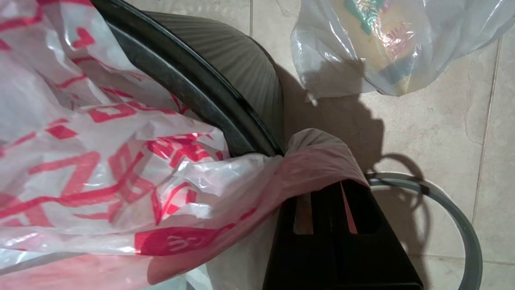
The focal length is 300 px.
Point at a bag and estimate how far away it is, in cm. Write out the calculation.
Position in the image: (383, 33)
Opposite edges: (291, 42), (491, 42)
Size in pixels = 491 - 291 = 200 px
Real size ≈ 21.2 cm
Depth = focal length * real size / size in pixels = 300 * 21.2 / 200 = 31.8 cm
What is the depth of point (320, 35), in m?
0.328
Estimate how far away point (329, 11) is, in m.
0.310
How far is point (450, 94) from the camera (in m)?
0.367
